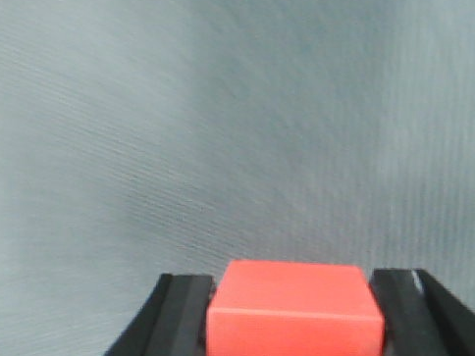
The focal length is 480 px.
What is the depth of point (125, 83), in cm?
13.6
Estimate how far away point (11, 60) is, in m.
0.136
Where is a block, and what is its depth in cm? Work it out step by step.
Position in the image: (296, 329)
Edge pixels: (207, 342), (382, 342)
Span in the image = 382 - 207 = 175 px
Real span ≈ 3.3 cm
Distance = focal length · real span / span in the image = 480 · 3.3 / 175 = 9.1 cm
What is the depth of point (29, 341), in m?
0.144
